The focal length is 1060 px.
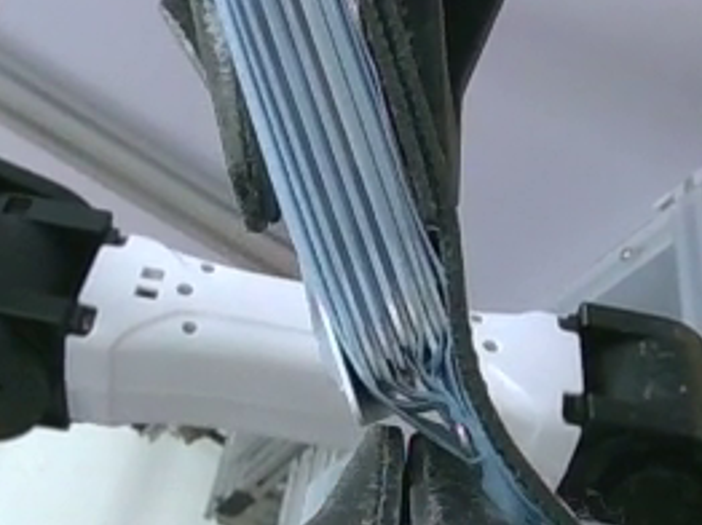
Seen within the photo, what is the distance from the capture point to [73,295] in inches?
15.61

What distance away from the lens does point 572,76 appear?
66.3cm

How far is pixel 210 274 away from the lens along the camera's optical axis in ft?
1.36

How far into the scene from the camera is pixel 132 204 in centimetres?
73.8

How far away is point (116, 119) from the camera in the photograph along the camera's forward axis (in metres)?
0.73

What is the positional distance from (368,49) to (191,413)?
0.29 m

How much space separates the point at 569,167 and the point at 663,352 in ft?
1.00

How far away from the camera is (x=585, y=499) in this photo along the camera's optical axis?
0.41 m

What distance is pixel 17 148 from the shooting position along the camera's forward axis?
72.5 cm

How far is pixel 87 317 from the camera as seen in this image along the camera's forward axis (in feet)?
1.27

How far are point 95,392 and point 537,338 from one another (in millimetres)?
172

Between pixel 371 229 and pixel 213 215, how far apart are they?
2.035ft

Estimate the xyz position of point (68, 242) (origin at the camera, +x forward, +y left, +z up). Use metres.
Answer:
(0.410, 0.107, 0.007)

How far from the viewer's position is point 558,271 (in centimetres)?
77.6

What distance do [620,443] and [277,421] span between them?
13.3cm

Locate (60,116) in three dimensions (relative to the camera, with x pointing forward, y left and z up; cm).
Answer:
(71.3, 19.1, 9.5)

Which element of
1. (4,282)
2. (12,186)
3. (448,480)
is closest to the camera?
(448,480)

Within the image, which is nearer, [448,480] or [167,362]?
[448,480]

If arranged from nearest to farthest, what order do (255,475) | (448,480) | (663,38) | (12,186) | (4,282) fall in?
(448,480)
(4,282)
(12,186)
(663,38)
(255,475)

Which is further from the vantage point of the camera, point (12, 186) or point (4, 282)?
point (12, 186)

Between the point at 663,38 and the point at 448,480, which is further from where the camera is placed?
the point at 663,38

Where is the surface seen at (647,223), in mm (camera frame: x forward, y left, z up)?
(723, -206, 26)
